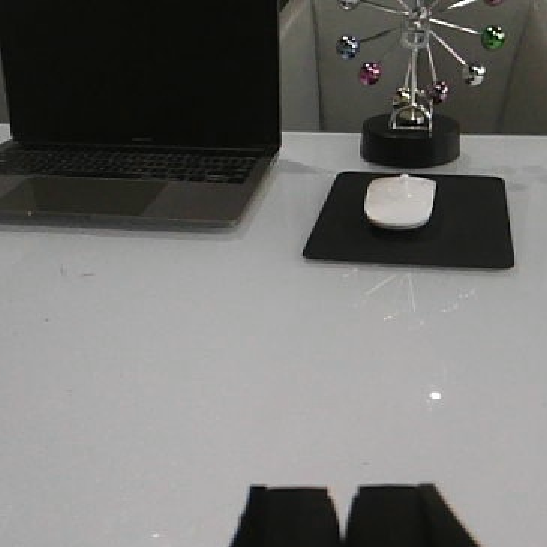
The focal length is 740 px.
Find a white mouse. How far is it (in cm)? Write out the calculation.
Position in the image: (400, 198)
Endpoints: (364, 201), (432, 201)
Size in pixels = 432 − 364 = 68 px
True size ≈ 5.6 cm
Depth = focal length × true size ÷ size in pixels = 740 × 5.6 ÷ 68 = 60.9 cm
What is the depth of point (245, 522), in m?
0.103
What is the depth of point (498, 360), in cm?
45.2
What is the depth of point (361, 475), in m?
0.365
